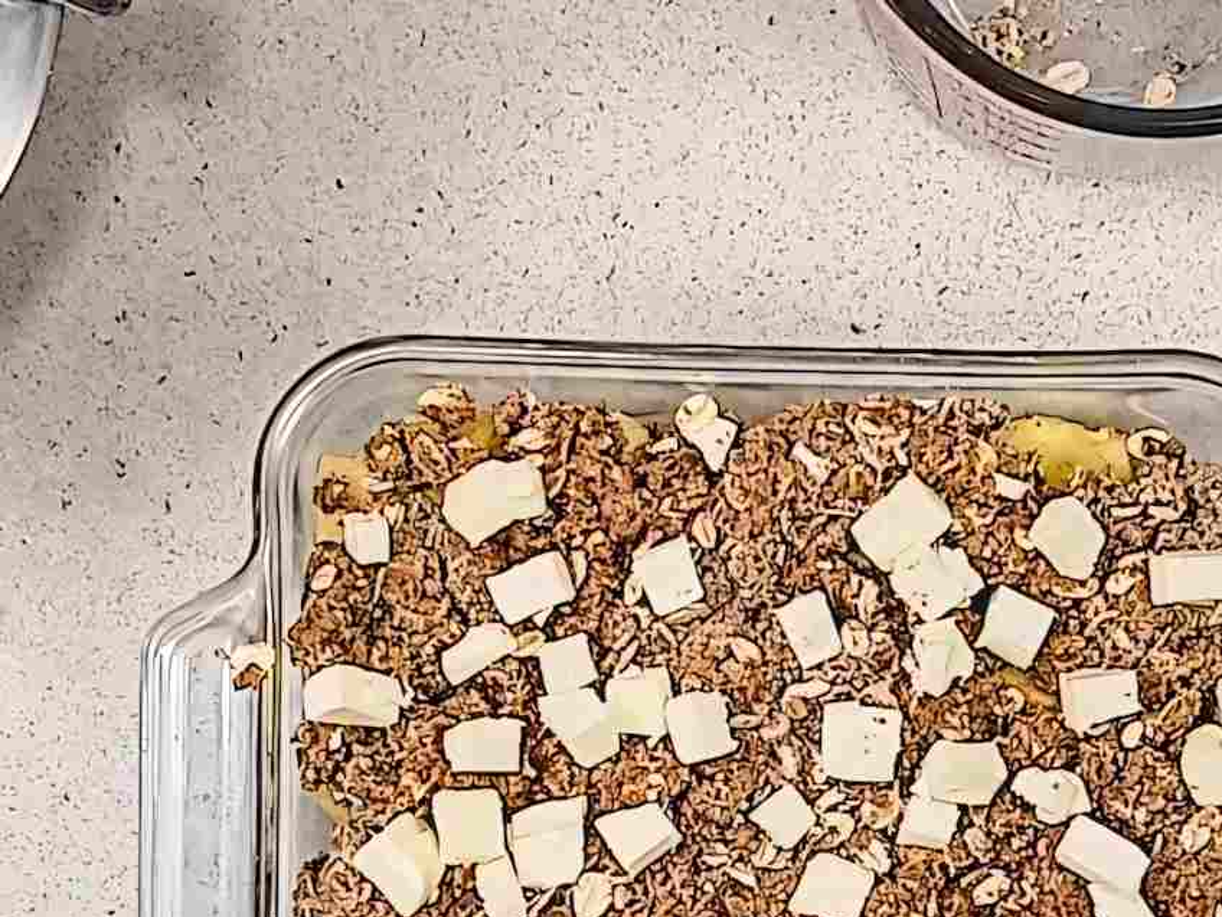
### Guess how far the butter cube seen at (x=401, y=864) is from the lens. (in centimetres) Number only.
61.5

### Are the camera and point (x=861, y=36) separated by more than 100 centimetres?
no

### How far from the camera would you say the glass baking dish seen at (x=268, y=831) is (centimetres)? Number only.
62.7

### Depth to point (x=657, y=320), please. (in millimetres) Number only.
671

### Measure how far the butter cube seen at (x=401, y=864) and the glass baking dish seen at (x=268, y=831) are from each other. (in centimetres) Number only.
3.2

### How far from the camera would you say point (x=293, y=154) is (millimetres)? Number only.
669

